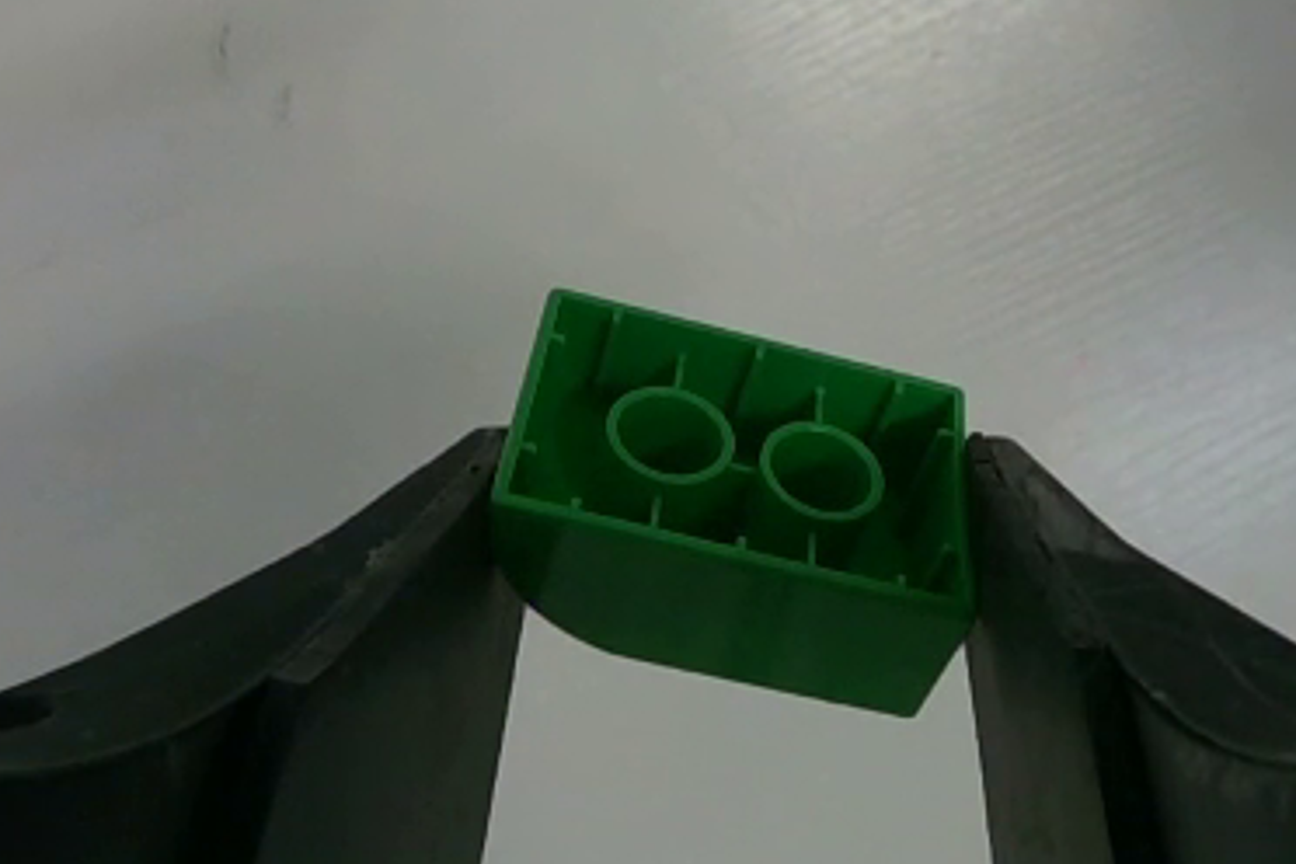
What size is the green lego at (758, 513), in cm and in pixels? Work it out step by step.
True size ≈ 4.6 cm
Opposite edges: (507, 451), (970, 566)
Size in the image = sqrt((970 - 507)^2 + (566 - 451)^2) = 477 px
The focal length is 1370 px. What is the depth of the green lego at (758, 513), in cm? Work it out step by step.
Distance from the camera = focal length * true size / size in the image = 1370 * 4.6 / 477 = 13.2 cm
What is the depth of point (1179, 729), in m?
0.07
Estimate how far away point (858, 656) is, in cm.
13.5
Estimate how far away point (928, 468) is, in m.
0.14
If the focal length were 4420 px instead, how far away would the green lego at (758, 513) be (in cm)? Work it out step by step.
Distance from the camera = focal length * true size / size in the image = 4420 * 4.6 / 477 = 42.6 cm
